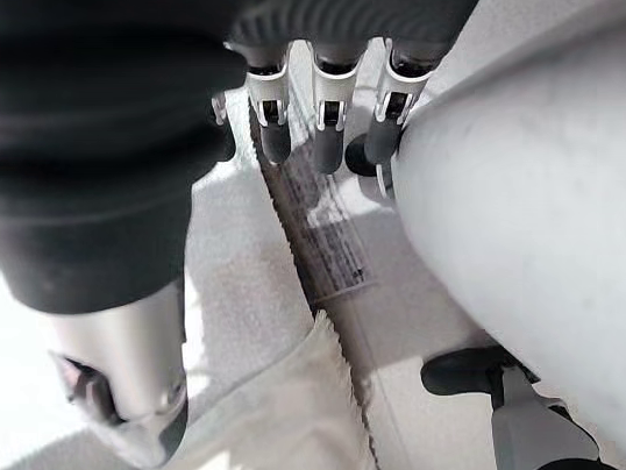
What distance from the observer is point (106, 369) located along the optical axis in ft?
0.224

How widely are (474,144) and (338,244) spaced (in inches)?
18.12

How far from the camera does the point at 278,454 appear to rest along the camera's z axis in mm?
393

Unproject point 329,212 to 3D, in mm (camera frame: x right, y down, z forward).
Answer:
(25, -34, 565)

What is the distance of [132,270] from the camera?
0.207 ft

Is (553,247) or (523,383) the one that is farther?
(523,383)

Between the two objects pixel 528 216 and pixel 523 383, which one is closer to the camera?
pixel 528 216

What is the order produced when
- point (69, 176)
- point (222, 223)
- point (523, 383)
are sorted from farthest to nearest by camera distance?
point (523, 383) → point (222, 223) → point (69, 176)

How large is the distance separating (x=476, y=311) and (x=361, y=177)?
0.450m

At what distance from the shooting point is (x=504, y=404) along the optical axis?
0.483 m

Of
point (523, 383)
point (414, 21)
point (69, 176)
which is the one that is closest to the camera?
point (69, 176)

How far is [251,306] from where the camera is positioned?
37.7 cm

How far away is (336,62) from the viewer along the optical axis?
0.128m

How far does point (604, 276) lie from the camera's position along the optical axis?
81 mm

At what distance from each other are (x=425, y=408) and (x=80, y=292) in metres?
0.671

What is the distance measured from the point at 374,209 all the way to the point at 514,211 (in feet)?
1.569

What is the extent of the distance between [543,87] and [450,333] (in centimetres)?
58.0

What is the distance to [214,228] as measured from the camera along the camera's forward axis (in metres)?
0.361

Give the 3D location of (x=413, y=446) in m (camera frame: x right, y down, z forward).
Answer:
(0.171, 0.362, 0.630)

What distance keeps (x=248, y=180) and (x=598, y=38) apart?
0.322 m

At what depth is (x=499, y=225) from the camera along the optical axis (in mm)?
106

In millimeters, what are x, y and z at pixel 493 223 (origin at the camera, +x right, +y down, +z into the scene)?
(50, -3, 108)

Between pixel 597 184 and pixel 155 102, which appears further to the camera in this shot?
pixel 597 184
